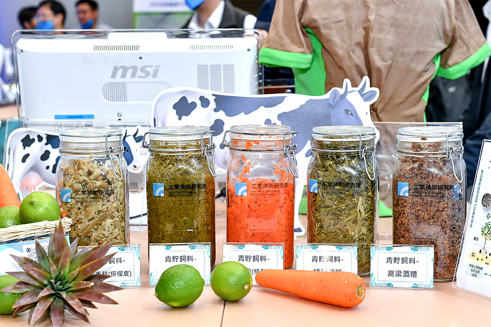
[request] To pick up the carrot at x=315, y=286, how wide is it across? Round it.
[reply] 4 cm
[request] Across, is the jar with green silage at x=343, y=189 bigger than 18 cm?
[reply] No
[request] check: width of the glass jar with metal clamp lid at x=430, y=192 < 5 cm?
[reply] No
[request] how long the carrot at x=315, y=286 in real life
Round it.
[reply] 15 cm
[request] check: width of the jar with orange silage at x=261, y=186 < 5 cm?
[reply] No
[request] How long would the jar with orange silage at x=261, y=186 be if I held it up to a ruler? Round it.
[reply] 21 cm
